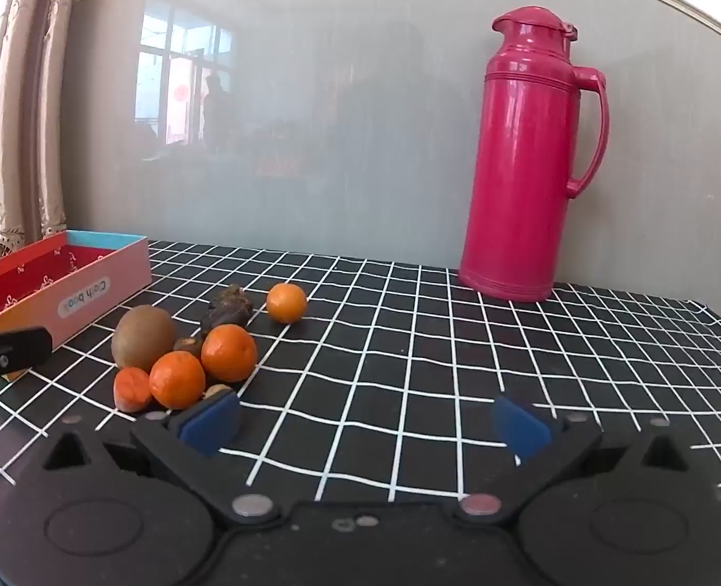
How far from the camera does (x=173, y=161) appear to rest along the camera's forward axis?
59.7 centimetres

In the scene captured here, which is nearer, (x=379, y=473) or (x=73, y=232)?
(x=379, y=473)

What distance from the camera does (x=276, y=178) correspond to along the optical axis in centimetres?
58.4

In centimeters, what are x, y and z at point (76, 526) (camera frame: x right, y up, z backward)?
(-4.3, -3.5, -3.9)

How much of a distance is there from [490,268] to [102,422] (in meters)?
0.449

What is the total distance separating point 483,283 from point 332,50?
40.8 cm

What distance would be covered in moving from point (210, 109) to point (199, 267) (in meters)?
0.276

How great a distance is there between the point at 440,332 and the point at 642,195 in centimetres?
44.4

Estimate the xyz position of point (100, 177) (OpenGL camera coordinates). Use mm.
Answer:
(-525, 236, -628)

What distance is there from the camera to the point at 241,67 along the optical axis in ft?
1.730

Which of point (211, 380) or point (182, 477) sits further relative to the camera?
point (211, 380)

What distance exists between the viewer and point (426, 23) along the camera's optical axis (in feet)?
1.532

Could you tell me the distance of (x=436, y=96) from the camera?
19.93 inches

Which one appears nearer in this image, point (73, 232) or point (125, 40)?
point (73, 232)

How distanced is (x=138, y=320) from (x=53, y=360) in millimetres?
113

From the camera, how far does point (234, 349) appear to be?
0.268m

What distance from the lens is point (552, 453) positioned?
0.216 ft

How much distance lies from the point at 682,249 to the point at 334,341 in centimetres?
62.5

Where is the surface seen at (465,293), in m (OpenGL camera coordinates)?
(0.133, -0.001, -0.479)

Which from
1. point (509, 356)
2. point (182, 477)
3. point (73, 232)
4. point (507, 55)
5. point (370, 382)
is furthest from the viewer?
point (73, 232)

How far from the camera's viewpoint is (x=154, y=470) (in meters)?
0.067

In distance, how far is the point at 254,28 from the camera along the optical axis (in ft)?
1.641

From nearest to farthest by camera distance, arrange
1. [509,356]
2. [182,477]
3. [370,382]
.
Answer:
[182,477]
[370,382]
[509,356]
